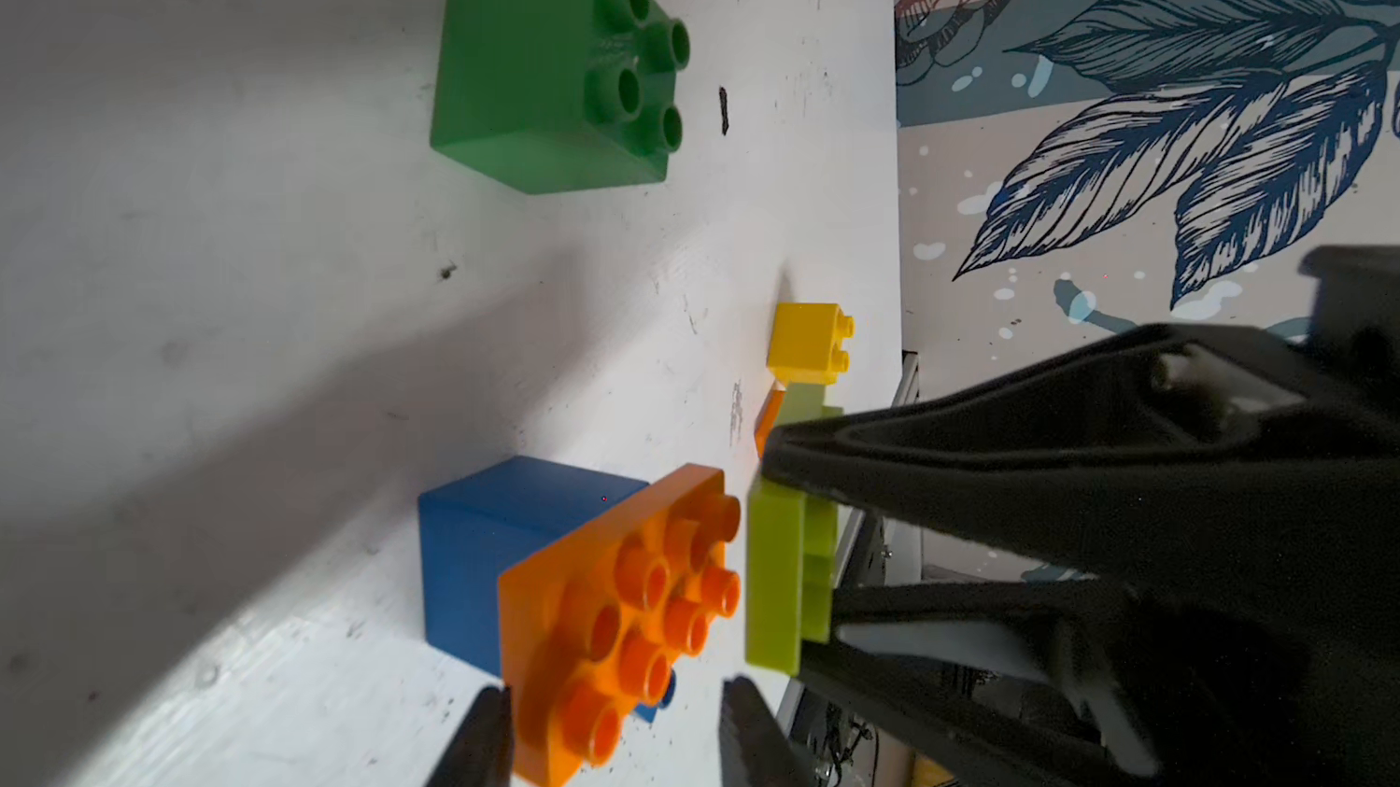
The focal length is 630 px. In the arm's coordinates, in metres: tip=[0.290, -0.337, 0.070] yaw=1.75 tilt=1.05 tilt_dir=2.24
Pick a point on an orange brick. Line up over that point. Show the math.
Orange brick: at (611, 627)
Where the gripper would land: (578, 694)
Error right in the picture ≈ 0.008 m
Error up in the picture ≈ 0.007 m
Picture right, in the arm's axes = (cos(yaw), sin(yaw)) = (cos(1.75), sin(1.75)) = (-0.178, 0.984)
Picture up, in the arm's axes = (-sin(yaw), cos(yaw)) = (-0.984, -0.178)
Move = error right × picture right + error up × picture up = 0.008 × (-0.178, 0.984) + 0.007 × (-0.984, -0.178) = (-0.008, 0.007) m
New position = tip + move = (0.290, -0.337) + (-0.008, 0.007) = (0.282, -0.330) m
Length of the move = √((-0.008)² + 0.007²) = 0.011 m
Already lined up (within 0.02 m)? 0.011 < 0.02, so yes
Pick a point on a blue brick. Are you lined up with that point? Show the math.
Blue brick: at (495, 552)
Where the gripper would land: (578, 694)
Error right in the picture ≈ 0.010 m (as if seen from straight overhead; perspective puts the point's pixel left of the landing spot)
Error up in the picture ≈ 0.012 m
Picture right, in the arm's axes = (cos(yaw), sin(yaw)) = (cos(1.75), sin(1.75)) = (-0.178, 0.984)
Picture up, in the arm's axes = (-sin(yaw), cos(yaw)) = (-0.984, -0.178)
Move = error right × picture right + error up × picture up = 0.010 × (-0.178, 0.984) + 0.012 × (-0.984, -0.178) = (-0.014, 0.008) m
New position = tip + move = (0.290, -0.337) + (-0.014, 0.008) = (0.276, -0.329) m
Length of the move = √((-0.014)² + 0.008²) = 0.016 m
Lined up (within 0.02 m)? 0.016 < 0.02, so yes
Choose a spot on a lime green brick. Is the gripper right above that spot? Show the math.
Lime green brick: at (770, 598)
Where the gripper would land: (578, 694)
Error right in the picture ≈ 0.023 m
Error up in the picture ≈ 0.011 m
Picture right, in the arm's axes = (cos(yaw), sin(yaw)) = (cos(1.75), sin(1.75)) = (-0.178, 0.984)
Picture up, in the arm's axes = (-sin(yaw), cos(yaw)) = (-0.984, -0.178)
Move = error right × picture right + error up × picture up = 0.023 × (-0.178, 0.984) + 0.011 × (-0.984, -0.178) = (-0.015, 0.021) m
New position = tip + move = (0.290, -0.337) + (-0.015, 0.021) = (0.275, -0.316) m
Length of the move = √((-0.015)² + 0.021²) = 0.026 m
Lined up (within 0.02 m)? 0.026 ≥ 0.02, so no
